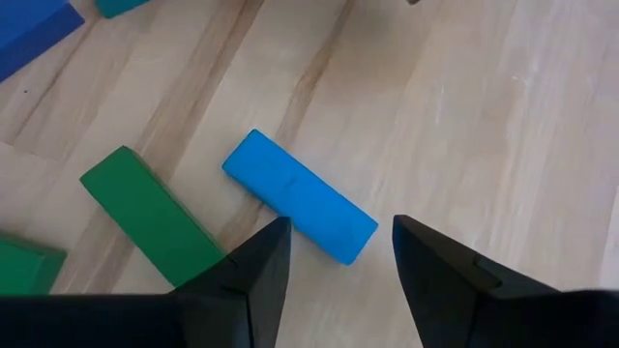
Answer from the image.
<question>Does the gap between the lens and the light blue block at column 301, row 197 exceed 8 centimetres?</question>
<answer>yes</answer>
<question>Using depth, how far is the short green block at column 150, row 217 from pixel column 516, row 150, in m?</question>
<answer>0.196 metres</answer>
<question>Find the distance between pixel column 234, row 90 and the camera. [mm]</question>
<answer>162 millimetres</answer>
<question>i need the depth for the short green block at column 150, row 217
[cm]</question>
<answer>13.3 centimetres</answer>
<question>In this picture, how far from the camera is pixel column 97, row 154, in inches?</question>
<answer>5.8 inches</answer>
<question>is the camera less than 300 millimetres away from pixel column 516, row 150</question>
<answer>yes</answer>
